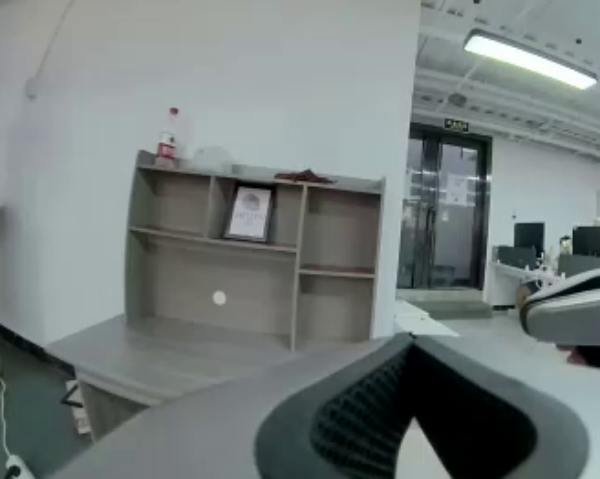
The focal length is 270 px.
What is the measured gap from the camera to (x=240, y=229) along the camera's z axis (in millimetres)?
1022

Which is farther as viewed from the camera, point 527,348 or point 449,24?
point 527,348

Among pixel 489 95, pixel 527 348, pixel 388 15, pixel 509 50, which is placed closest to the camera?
pixel 388 15

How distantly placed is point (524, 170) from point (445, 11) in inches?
109.13

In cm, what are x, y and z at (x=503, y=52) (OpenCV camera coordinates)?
(127.1, -125.9, 122.0)

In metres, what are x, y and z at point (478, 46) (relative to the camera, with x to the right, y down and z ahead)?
(1.087, -1.283, 1.272)

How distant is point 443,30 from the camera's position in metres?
1.570

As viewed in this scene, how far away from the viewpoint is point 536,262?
223.1 cm

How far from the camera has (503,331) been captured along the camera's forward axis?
8.058 ft

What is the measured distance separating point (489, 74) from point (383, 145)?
2.298 meters

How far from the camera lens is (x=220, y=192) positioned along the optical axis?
1000 millimetres

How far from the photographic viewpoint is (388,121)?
96.5cm

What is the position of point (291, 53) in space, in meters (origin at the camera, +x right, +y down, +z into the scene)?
(-0.078, -0.743, 1.008)

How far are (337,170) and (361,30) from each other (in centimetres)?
63.4

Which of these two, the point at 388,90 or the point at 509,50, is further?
the point at 509,50

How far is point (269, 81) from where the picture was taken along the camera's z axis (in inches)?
40.47

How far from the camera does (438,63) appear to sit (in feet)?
7.034

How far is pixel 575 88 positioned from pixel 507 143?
1.403 m

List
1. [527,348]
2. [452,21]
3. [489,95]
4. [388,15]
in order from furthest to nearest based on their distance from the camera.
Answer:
[489,95], [527,348], [452,21], [388,15]

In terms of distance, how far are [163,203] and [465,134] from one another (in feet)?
12.334

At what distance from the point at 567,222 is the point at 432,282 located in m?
2.453

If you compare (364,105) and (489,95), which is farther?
(489,95)

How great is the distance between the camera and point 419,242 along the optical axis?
3426mm
